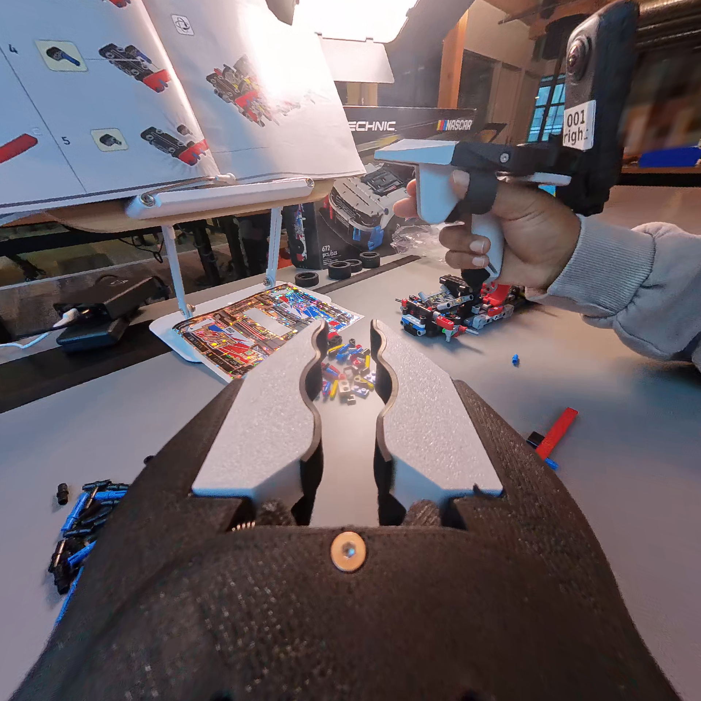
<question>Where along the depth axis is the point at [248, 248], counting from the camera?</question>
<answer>Depth: 219.5 cm.</answer>
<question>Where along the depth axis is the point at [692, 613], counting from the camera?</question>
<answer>Depth: 14.2 cm.</answer>
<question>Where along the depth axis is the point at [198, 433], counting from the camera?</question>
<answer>Depth: 7.6 cm.</answer>
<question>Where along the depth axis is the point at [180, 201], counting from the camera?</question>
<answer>Depth: 26.7 cm.</answer>
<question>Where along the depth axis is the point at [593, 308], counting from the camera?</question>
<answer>Depth: 26.3 cm.</answer>
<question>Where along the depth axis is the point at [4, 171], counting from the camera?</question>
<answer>Depth: 20.7 cm.</answer>
